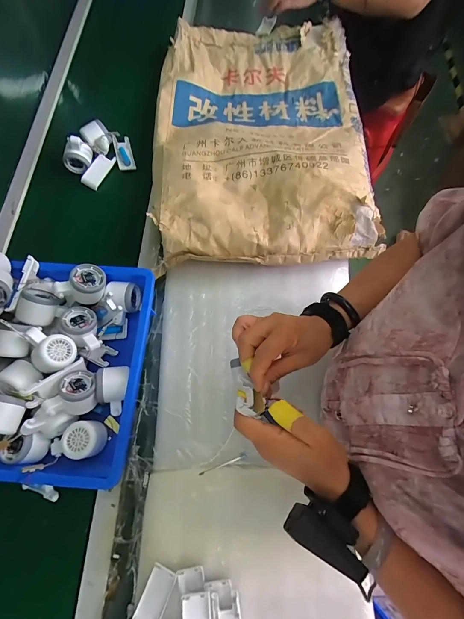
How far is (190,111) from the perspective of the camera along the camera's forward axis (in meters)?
0.75

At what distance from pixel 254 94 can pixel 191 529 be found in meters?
0.98

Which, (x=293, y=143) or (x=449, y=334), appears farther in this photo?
(x=293, y=143)

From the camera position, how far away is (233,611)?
433 millimetres

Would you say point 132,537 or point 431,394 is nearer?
point 431,394

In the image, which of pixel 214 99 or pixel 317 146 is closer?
pixel 317 146

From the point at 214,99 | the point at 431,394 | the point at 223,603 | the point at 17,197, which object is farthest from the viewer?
the point at 214,99

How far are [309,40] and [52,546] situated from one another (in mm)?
1355

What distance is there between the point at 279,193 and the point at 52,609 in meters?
0.90

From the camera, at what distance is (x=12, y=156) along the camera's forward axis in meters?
1.05

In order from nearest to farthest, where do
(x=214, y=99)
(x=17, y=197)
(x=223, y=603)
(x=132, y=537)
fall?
(x=223, y=603)
(x=132, y=537)
(x=17, y=197)
(x=214, y=99)

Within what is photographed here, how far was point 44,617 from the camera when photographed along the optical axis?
548mm

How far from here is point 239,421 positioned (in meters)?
0.30

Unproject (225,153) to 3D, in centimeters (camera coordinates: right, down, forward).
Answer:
(-1.3, -32.9, 63.0)

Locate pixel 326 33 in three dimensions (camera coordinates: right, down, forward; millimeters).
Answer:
(258, -753, 816)

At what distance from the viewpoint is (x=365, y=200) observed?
56.3cm

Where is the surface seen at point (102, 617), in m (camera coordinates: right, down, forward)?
(-0.193, 0.459, 0.446)

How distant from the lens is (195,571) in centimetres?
44.8

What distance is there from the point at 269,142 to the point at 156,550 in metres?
0.78

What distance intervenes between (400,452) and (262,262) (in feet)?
1.34

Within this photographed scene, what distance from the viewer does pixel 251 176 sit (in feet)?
2.00

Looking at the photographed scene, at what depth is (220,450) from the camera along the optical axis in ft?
1.69

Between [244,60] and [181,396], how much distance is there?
85.9cm
